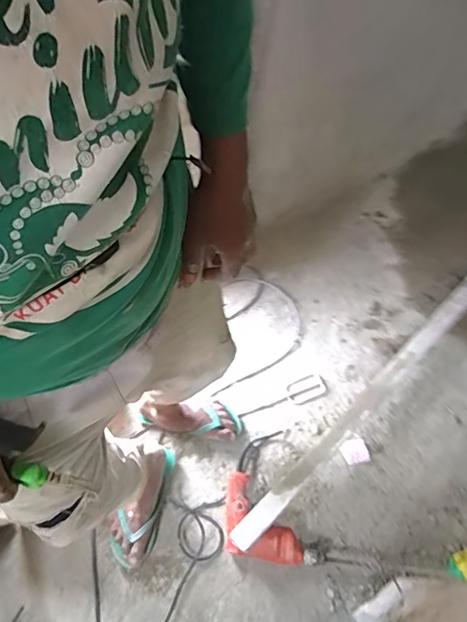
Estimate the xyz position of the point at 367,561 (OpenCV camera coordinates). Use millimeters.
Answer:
(290, 543, 1045)

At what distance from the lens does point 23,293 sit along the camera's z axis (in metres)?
0.254

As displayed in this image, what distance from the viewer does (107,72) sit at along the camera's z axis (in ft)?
0.650

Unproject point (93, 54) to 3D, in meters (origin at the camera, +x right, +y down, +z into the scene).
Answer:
(-0.054, -0.100, 0.188)

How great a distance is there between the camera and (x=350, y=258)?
1458mm

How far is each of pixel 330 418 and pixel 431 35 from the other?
1180mm

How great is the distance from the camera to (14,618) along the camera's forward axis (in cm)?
103.4

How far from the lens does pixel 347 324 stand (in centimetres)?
135.1

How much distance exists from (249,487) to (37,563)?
0.504 m

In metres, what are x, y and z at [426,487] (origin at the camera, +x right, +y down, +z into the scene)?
(0.452, 0.414, 1.133)

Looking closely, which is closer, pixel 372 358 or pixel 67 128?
pixel 67 128

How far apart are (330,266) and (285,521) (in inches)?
28.50

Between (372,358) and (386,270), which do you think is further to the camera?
(386,270)

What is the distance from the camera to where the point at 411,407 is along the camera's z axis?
1.236 meters

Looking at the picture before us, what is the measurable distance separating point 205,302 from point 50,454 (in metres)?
0.269

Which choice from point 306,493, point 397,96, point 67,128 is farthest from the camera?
point 397,96

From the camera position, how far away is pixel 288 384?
4.156 feet

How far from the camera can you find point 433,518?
1.106 meters

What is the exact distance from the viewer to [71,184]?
231 millimetres

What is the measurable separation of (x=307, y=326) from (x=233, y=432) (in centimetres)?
36.7

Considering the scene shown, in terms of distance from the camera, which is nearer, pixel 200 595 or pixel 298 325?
pixel 200 595

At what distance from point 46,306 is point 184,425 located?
91.1cm

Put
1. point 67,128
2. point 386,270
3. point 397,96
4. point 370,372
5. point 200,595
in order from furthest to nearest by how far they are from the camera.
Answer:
1. point 397,96
2. point 386,270
3. point 370,372
4. point 200,595
5. point 67,128
